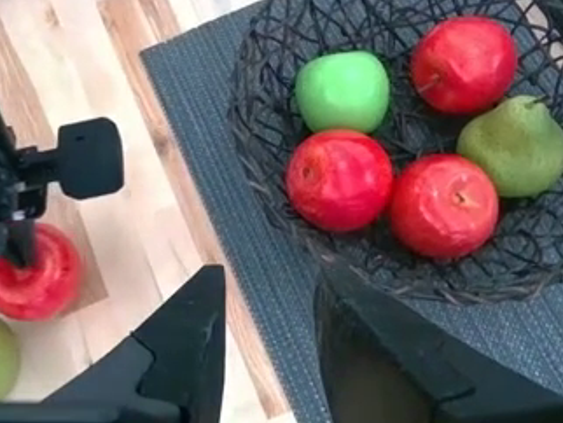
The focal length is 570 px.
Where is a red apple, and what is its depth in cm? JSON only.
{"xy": [340, 165], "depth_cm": 43.1}
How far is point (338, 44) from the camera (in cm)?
54.6
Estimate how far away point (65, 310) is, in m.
0.506
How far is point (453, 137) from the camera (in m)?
0.514
